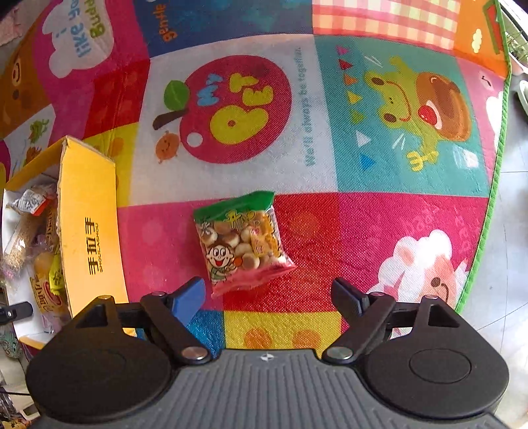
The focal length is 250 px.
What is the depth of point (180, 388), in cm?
4.3
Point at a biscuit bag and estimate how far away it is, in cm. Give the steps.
Location: (244, 255)
Endpoints: (231, 199), (255, 286)
Apparent size = √((255 − 231)² + (286 − 199)²) = 90 px
Physical size ≈ 7.2 cm
Distance from the camera = focal length × physical size ÷ apparent size = 250 × 7.2 ÷ 90 = 20.0 cm
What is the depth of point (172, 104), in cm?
22.9
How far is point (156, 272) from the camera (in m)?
0.21
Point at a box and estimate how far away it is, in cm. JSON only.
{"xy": [86, 218], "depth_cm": 17.7}
